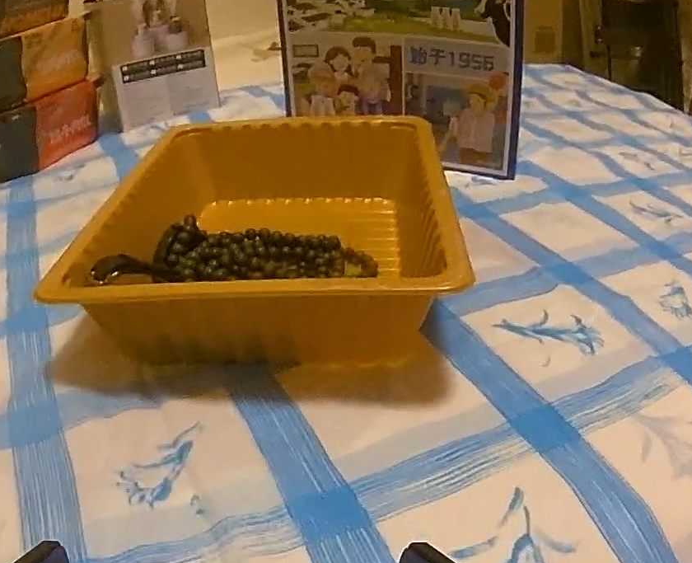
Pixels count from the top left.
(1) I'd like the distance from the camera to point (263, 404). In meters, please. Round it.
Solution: roughly 0.29 m
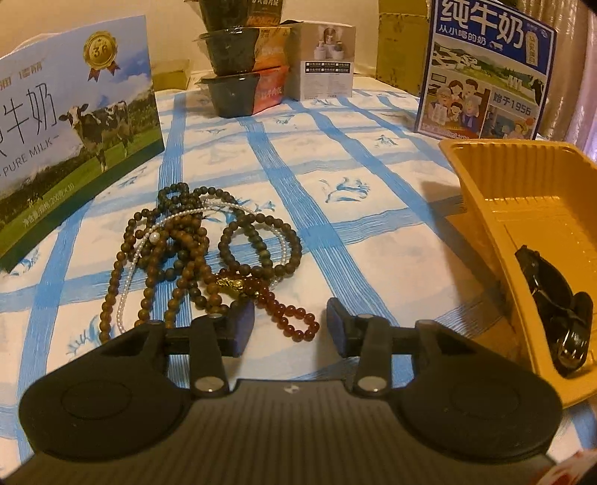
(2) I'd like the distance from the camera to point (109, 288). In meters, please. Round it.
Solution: roughly 0.16 m
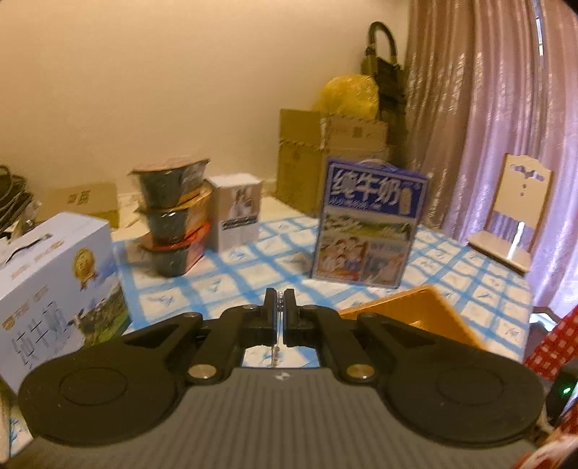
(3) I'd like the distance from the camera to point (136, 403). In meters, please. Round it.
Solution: roughly 0.04 m
